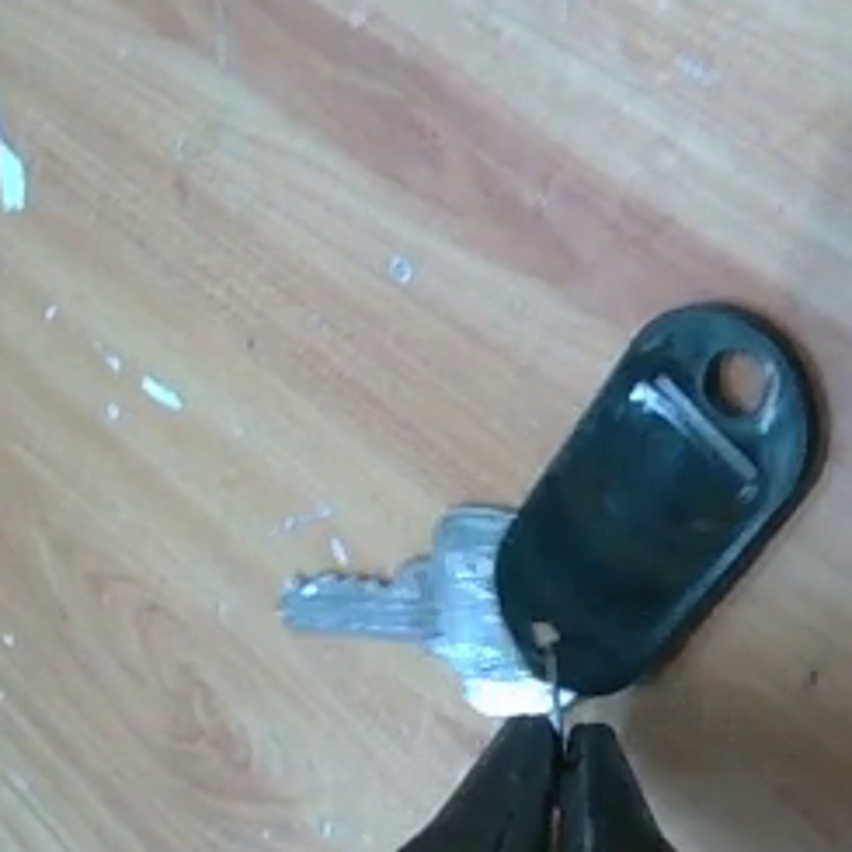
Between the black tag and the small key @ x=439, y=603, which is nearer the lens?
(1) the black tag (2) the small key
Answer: 1
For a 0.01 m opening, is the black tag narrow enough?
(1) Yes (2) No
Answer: 2
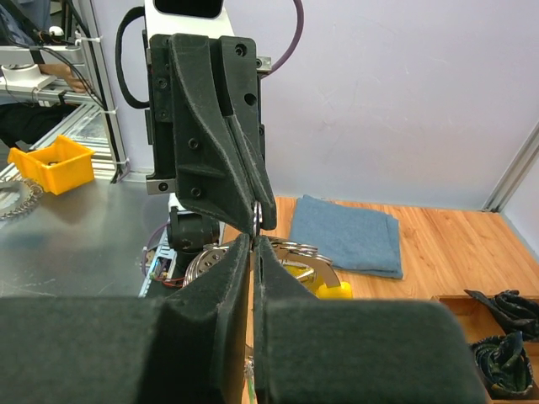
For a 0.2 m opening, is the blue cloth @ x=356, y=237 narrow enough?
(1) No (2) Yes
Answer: 1
